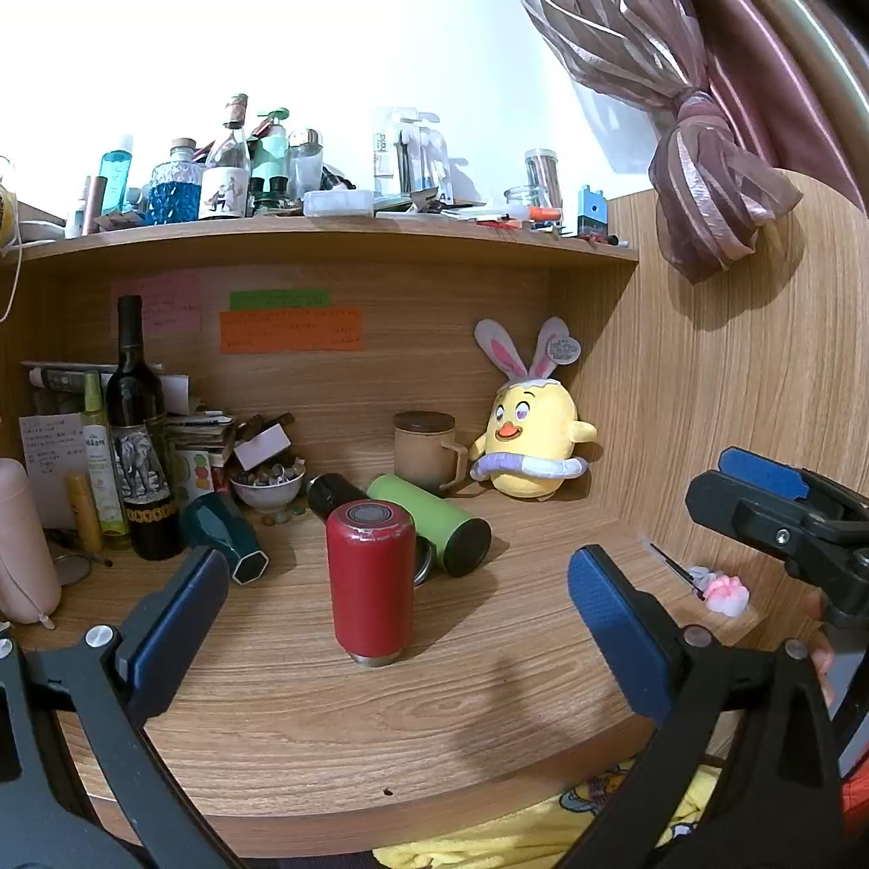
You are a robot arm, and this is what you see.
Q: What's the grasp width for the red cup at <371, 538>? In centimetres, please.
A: 5.5
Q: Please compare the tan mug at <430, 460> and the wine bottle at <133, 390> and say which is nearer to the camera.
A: wine bottle
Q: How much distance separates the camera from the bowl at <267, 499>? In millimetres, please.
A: 510
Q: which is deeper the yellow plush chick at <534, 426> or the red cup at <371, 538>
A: yellow plush chick
